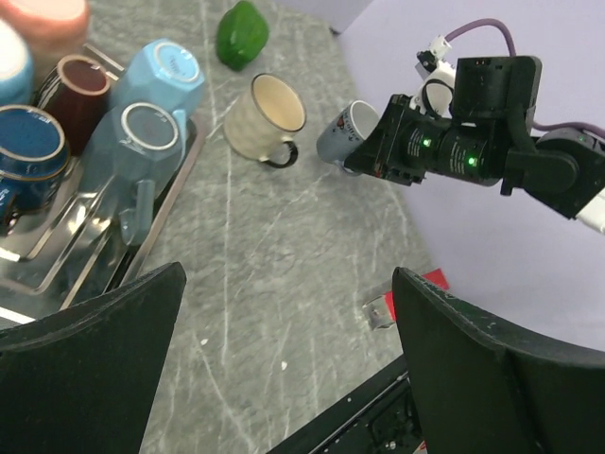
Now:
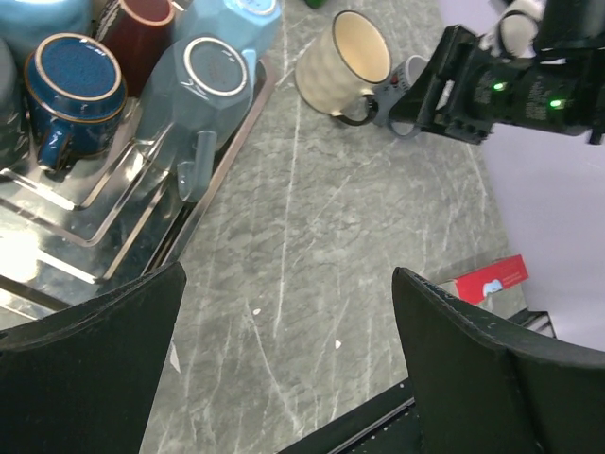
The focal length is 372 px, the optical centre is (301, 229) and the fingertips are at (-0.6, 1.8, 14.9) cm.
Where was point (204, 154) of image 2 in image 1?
[144, 200]
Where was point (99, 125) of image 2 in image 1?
[43, 182]
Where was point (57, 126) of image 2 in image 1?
[4, 185]
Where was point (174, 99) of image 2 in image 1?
[114, 155]
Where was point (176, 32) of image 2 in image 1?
[112, 100]
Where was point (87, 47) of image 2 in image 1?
[32, 116]
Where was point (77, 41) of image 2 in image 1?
[23, 111]
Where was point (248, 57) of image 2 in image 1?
[178, 116]
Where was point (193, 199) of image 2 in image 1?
[136, 242]
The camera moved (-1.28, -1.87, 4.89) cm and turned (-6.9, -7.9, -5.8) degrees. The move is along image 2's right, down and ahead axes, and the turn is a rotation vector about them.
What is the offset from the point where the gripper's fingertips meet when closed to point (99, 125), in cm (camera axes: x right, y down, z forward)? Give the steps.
In image 1: (43, 182)
Lens distortion: small, but the shift is too small to rely on once the turn is undone
Depth by eye ≈ 26.9 cm
Right of the camera ≈ -14.8 cm
Down from the camera ≈ -7.6 cm
From the fingertips = (right, down, depth) - fingertips = (-14.8, -7.6, 26.9) - (-0.6, 1.8, 14.9) = (-14.2, -9.4, 12.0) cm
Is that point where the fingertips would close? no
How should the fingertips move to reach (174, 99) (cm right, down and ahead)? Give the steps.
In image 1: (114, 155)
Lens distortion: small
With the camera's turn undone = (114, 155) rotated by (6.9, 7.9, 5.8) degrees = (180, 97)
Parallax in x = 180 - 174 = 6 px, too small to triangulate
Depth by eye ≈ 26.6 cm
Right of the camera ≈ -9.2 cm
Down from the camera ≈ -9.4 cm
From the fingertips = (right, down, depth) - fingertips = (-9.2, -9.4, 26.6) - (-0.6, 1.8, 14.9) = (-8.6, -11.2, 11.7) cm
Is that point where the fingertips would close? no
